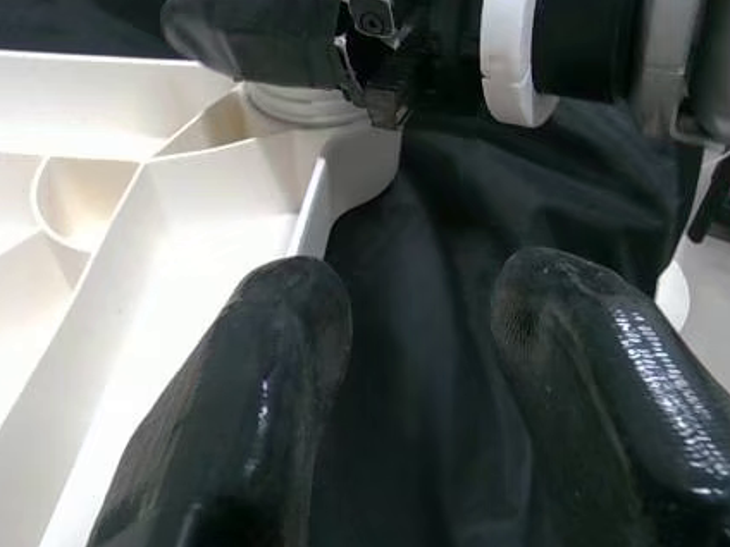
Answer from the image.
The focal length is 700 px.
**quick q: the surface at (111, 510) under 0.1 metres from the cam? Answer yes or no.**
Yes.

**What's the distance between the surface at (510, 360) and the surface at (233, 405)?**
The 3D distance between the surface at (510, 360) and the surface at (233, 405) comes to 0.046 metres.

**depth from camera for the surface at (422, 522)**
The range from the camera to the surface at (422, 522) is 0.170 metres.

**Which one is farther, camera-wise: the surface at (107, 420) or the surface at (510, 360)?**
In this photo, of the surface at (107, 420) and the surface at (510, 360), the more distant one is the surface at (107, 420).

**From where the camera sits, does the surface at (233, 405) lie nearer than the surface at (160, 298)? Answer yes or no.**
Yes.

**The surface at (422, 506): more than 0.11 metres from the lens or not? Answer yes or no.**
Yes.

